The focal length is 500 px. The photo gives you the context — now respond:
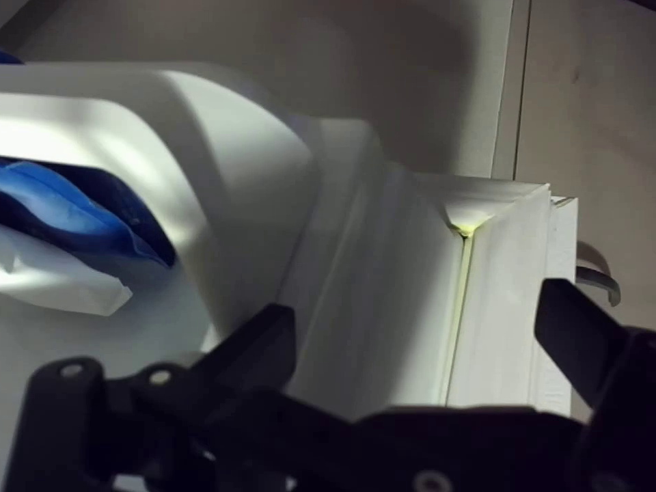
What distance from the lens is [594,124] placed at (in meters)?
1.085

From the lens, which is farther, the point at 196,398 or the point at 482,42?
the point at 482,42

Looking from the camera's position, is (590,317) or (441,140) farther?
(441,140)

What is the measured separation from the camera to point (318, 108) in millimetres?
879

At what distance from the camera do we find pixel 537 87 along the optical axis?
1.087m

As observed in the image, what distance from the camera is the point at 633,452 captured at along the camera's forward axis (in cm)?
7.7

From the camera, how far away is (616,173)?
40.64 inches

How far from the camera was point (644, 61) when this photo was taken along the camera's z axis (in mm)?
1242

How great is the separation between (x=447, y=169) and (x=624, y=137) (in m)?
0.472

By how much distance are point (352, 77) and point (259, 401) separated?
3.003 ft

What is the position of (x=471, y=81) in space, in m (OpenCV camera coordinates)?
(0.291, -0.335, 1.032)

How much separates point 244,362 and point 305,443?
0.035m

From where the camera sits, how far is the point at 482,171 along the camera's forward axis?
0.925 m

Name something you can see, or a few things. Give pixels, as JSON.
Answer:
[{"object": "blue package", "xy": [54, 198]}]

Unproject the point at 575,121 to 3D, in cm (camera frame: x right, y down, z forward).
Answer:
(51.9, -26.2, 107.2)

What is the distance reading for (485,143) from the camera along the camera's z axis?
0.962 metres

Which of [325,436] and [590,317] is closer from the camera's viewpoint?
[325,436]

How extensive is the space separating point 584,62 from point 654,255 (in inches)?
19.31
